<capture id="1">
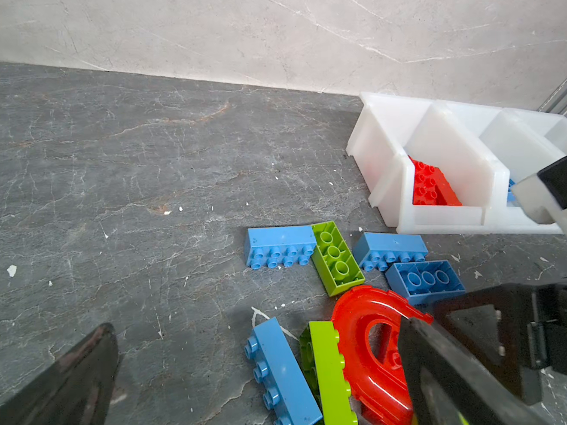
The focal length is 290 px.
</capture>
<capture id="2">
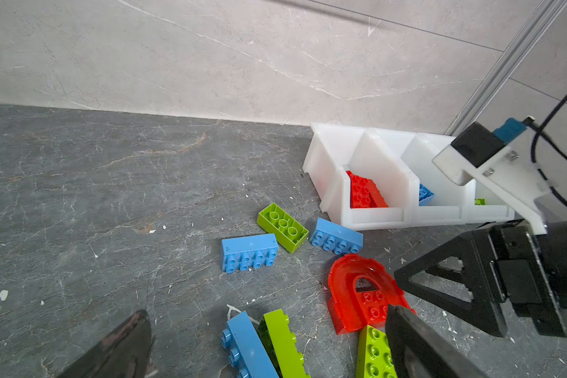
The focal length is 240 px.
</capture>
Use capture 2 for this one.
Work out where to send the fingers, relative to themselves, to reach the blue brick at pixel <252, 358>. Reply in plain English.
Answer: Move 1.5cm left, 11.6cm down and 5.7cm forward.
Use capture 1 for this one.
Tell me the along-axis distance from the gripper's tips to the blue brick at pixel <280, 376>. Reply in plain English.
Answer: The blue brick at pixel <280, 376>: 5.5cm.
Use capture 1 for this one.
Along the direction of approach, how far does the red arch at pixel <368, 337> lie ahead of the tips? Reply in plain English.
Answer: Looks like 9.2cm.
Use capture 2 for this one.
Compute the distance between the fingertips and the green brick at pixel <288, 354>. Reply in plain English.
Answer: Distance is 13.8cm.
